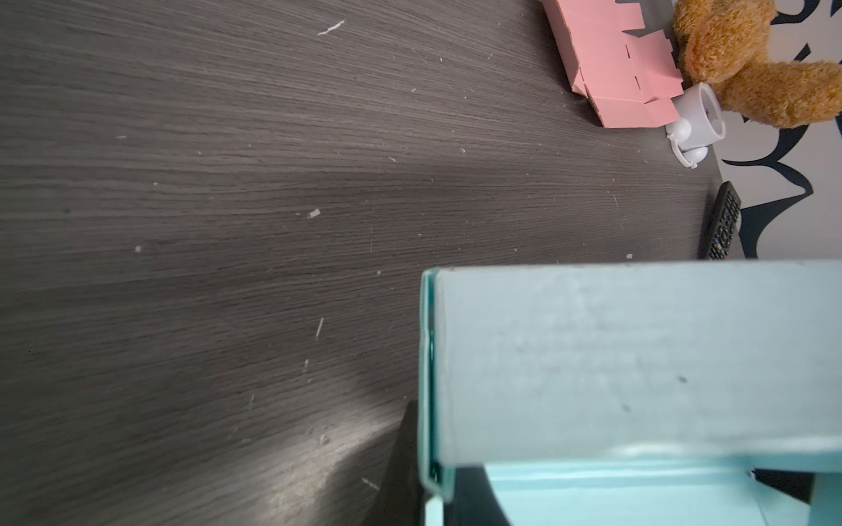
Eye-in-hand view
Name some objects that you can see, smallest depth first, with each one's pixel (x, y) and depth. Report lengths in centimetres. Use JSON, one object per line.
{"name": "pink cardboard box", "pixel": [629, 81], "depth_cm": 39.7}
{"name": "white plastic cup", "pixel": [698, 104], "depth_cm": 41.3}
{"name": "black remote control", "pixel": [723, 225], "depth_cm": 43.6}

